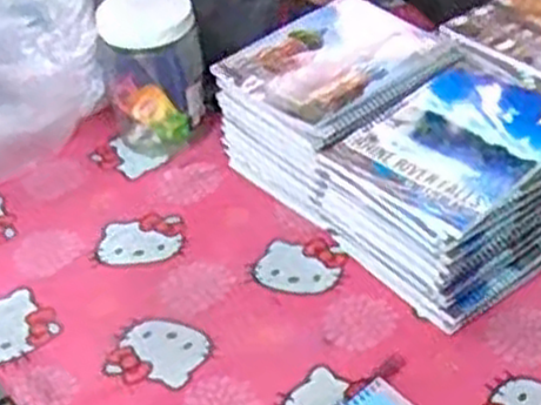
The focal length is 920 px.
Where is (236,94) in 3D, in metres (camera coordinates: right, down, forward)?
(-0.033, -0.106, 0.895)

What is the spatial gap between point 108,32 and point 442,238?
418mm

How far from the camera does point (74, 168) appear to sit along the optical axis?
0.945 m

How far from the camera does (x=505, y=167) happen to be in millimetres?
758

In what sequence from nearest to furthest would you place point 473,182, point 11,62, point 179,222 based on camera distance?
point 473,182 < point 11,62 < point 179,222

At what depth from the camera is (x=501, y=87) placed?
2.793ft

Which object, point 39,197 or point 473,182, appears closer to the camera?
point 473,182

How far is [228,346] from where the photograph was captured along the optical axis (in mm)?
786

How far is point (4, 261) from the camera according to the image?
0.879 metres

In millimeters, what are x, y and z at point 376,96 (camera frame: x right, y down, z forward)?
(99, -98, 844)

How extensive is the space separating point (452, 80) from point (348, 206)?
17.3 centimetres

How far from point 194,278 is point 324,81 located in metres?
0.221

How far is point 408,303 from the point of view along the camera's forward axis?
789 mm

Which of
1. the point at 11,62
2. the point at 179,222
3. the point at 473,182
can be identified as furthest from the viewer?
the point at 179,222

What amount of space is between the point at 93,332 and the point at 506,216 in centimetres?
36.8

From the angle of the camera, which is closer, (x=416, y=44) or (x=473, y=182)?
(x=473, y=182)

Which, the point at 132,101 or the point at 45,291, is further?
the point at 132,101

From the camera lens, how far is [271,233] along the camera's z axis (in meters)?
0.874

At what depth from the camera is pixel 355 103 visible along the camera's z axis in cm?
83.6

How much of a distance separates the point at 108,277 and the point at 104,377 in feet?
0.396

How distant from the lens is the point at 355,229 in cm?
80.4

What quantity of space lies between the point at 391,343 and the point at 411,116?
205mm

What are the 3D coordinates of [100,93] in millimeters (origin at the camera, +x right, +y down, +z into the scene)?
(-171, -110, 929)
